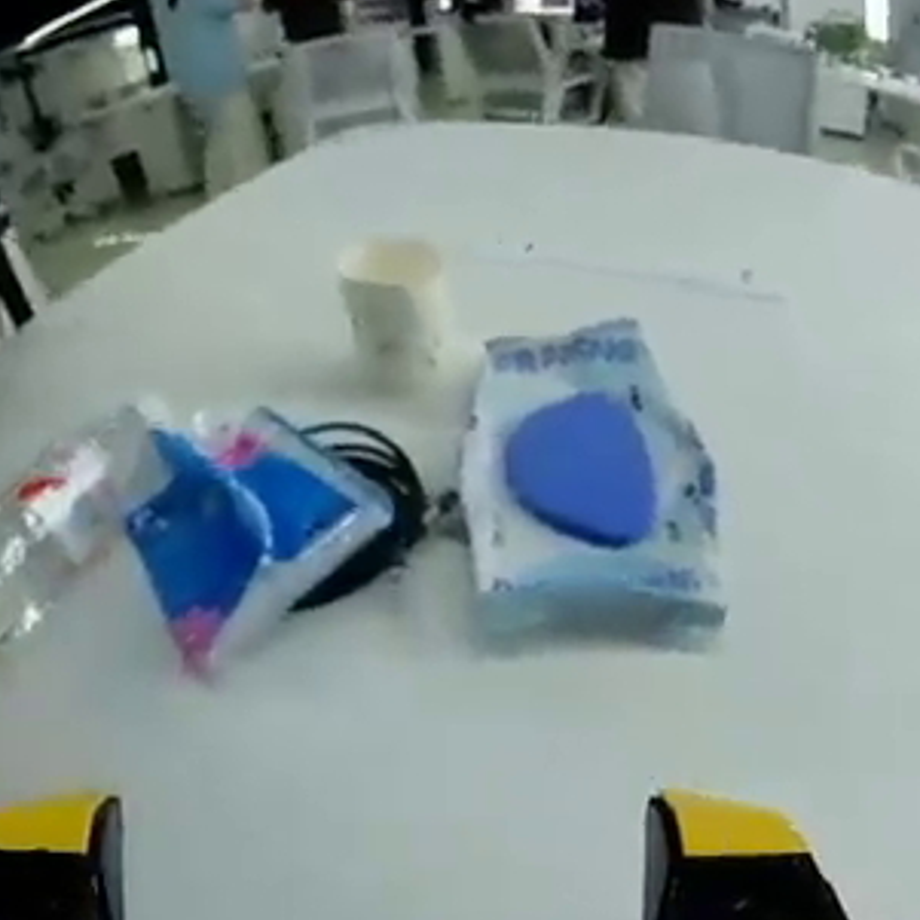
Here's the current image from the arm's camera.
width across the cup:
5.8 centimeters
